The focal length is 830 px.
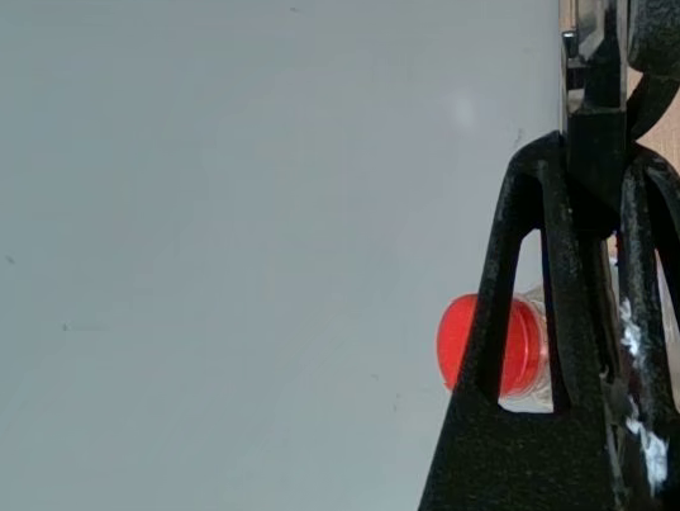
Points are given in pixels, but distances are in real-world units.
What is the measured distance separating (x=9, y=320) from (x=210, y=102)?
13.7cm

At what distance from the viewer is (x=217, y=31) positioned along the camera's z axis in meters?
0.443

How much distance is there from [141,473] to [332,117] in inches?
8.06

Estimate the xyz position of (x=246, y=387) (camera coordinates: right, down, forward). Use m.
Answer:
(-0.045, 0.065, 0.440)

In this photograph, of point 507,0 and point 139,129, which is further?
point 507,0

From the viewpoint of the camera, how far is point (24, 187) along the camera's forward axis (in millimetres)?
396

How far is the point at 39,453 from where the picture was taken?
0.394 meters

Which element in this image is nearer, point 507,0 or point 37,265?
point 37,265

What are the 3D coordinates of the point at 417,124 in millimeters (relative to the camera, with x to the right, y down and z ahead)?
(47, -80, 501)

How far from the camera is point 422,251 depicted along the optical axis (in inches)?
19.57

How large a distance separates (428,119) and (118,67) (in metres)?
0.180

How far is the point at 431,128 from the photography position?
1.659 ft

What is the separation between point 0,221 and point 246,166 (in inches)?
4.49

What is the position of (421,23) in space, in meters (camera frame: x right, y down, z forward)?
(0.050, -0.144, 0.508)

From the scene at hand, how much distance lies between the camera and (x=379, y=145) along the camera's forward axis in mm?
486

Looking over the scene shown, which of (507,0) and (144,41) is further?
(507,0)

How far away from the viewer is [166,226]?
1.394ft

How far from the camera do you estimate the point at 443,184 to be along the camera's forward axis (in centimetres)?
50.7

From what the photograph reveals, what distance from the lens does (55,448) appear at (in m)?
0.396

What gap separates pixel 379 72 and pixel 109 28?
149mm

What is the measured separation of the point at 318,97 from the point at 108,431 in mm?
200
